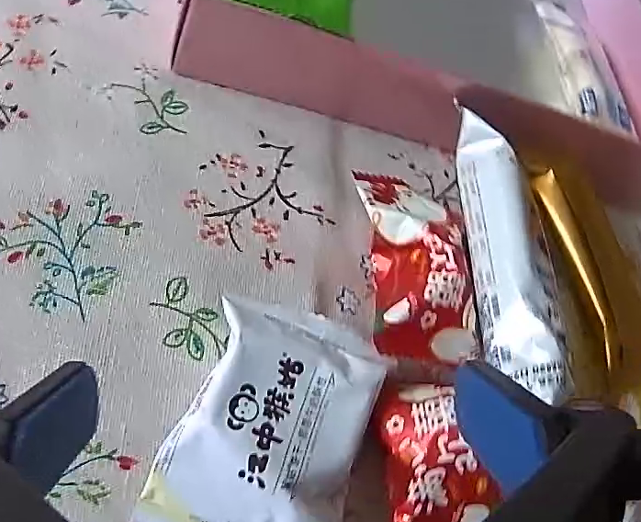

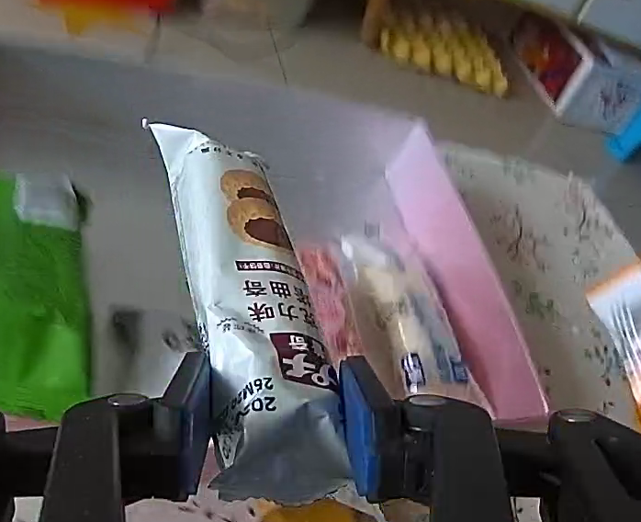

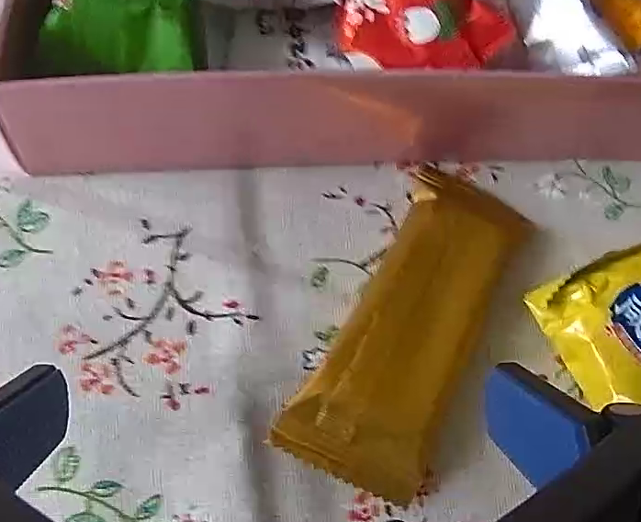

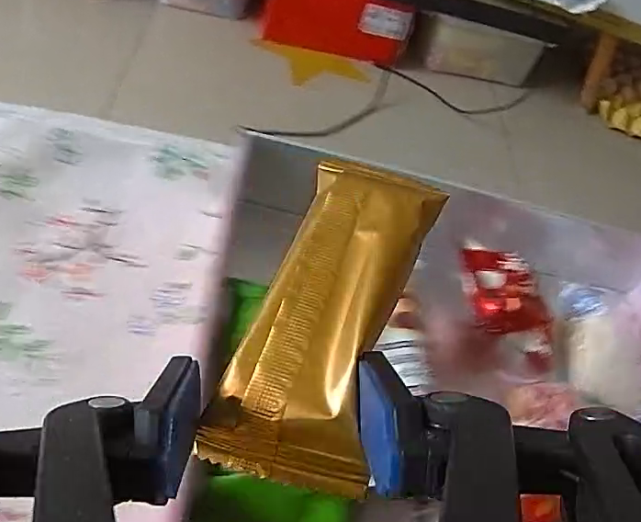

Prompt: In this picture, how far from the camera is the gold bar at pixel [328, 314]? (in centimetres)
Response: 15.6 cm

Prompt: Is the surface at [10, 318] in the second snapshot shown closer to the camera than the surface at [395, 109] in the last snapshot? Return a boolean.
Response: True

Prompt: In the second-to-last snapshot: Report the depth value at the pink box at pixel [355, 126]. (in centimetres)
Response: 19.9 cm

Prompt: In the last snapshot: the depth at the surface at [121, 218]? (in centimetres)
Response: 31.0 cm

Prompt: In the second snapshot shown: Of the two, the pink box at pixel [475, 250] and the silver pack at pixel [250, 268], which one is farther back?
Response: The pink box

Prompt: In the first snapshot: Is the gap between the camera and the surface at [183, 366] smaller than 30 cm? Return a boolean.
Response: True

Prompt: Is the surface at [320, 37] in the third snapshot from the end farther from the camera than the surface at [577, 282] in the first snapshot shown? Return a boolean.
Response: True

